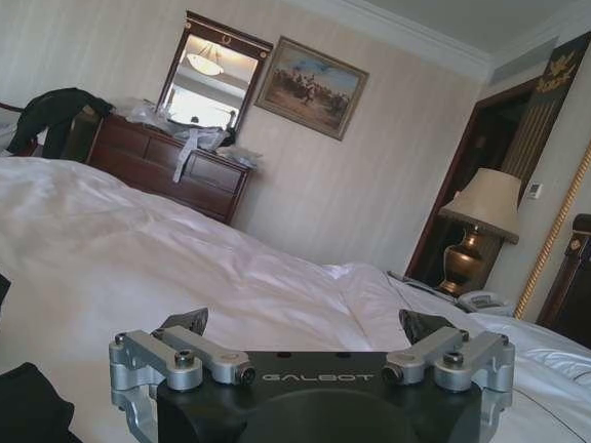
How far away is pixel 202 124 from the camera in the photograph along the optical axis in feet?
10.033

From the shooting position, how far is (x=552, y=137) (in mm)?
2335

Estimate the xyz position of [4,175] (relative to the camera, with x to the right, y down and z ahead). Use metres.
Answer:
(-0.693, -0.109, 0.932)

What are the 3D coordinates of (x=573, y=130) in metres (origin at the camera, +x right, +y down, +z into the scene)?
(1.495, -0.490, 2.189)

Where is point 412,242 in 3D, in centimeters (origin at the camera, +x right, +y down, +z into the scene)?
(105.1, 18.9, 362.6)

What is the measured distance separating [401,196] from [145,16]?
266.7cm

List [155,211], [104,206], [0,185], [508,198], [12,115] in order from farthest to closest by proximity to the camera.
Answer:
1. [12,115]
2. [508,198]
3. [155,211]
4. [104,206]
5. [0,185]

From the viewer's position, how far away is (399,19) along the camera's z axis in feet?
11.212

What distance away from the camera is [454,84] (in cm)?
352.5

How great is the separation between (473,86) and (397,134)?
785 mm

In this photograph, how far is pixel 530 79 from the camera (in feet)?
9.104

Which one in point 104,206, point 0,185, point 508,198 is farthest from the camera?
point 508,198

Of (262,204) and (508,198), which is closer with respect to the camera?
(508,198)

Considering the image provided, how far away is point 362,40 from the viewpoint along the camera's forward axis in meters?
3.444

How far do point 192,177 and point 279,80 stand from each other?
116.5 centimetres

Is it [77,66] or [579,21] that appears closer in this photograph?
[579,21]

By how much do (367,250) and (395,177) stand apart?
0.689 meters

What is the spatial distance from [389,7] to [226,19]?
53.57 inches

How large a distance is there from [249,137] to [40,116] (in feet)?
5.103

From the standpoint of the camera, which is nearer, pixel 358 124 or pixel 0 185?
pixel 0 185

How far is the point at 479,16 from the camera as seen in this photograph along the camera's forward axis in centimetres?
301.0

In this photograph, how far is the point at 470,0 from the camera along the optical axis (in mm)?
2858

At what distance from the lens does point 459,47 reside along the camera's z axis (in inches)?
136.97
